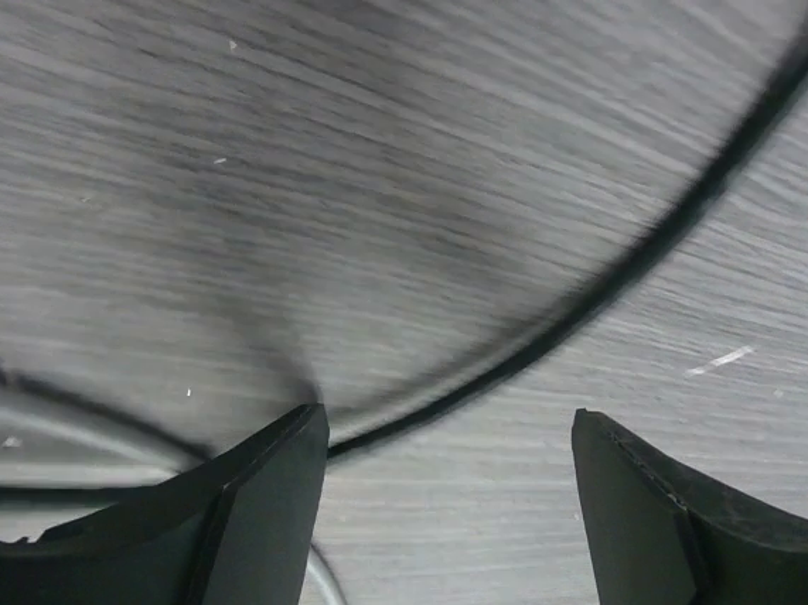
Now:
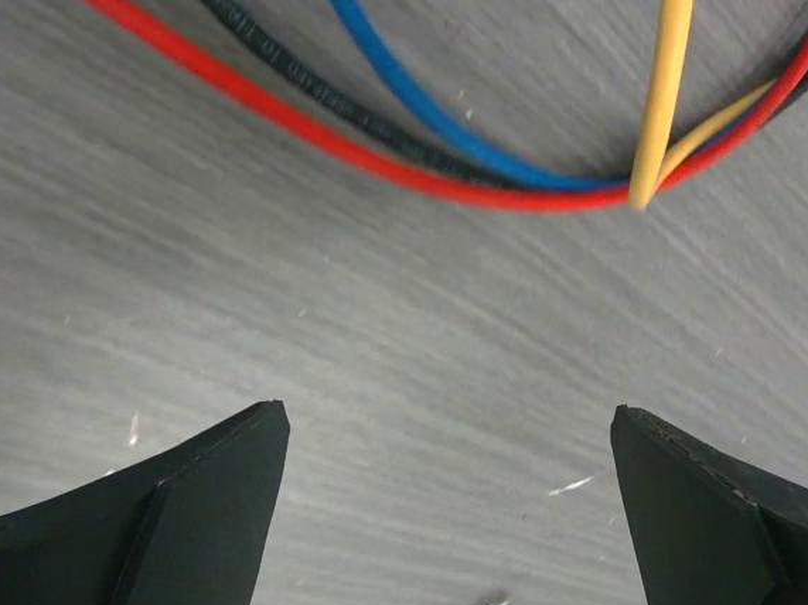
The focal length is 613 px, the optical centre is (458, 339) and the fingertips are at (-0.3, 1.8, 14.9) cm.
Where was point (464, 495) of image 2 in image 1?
[560, 392]
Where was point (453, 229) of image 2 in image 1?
out of view
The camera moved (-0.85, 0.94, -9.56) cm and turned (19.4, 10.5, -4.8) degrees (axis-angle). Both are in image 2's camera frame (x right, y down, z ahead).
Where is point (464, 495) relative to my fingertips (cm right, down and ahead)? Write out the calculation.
In image 1: (560, 392)
Lens distortion: small
With the camera's turn undone = (560, 392) rotated by (-19.4, -10.5, 4.8) degrees = (436, 619)
Parallax in y = 619 − 495 = 124 px
Pixels from centre = 619 − 339 = 280 px
Depth = (focal length × move down − pixels from centre × move ahead) ÷ parallax = (613 × 0.94 − 280 × (-9.56)) ÷ 124 = (576.22 − (-2676.8)) ÷ 124 = 3253.02 ÷ 124 = 26.2 cm
Right of the camera = (x − centre x) × depth ÷ focal length = (464 − 458) × 26.2 ÷ 613 = 0.3 cm
Down from the camera = (y − centre y) × depth ÷ focal length = (495 − 339) × 26.2 ÷ 613 = 6.7 cm
Offset = (right, down, depth) − fingertips = (0.3, 6.7, 26.2) − (-0.3, 1.8, 14.9) = (0.6, 4.9, 11.3) cm
Between the fingers? no
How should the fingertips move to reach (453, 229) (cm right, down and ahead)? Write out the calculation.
In image 1: out of view, so can't triangulate
Depth ≈ 20.7 cm
Right of the camera = (x − centre x) × depth ÷ focal length = (453 − 458) × 20.7 ÷ 613 = -0.2 cm
Down from the camera = (y − centre y) × depth ÷ focal length = (229 − 339) × 20.7 ÷ 613 = -3.7 cm
Offset = (right, down, depth) − fingertips = (-0.2, -3.7, 20.7) − (-0.3, 1.8, 14.9) = (0.1, -5.5, 5.8) cm
Between the fingers? no
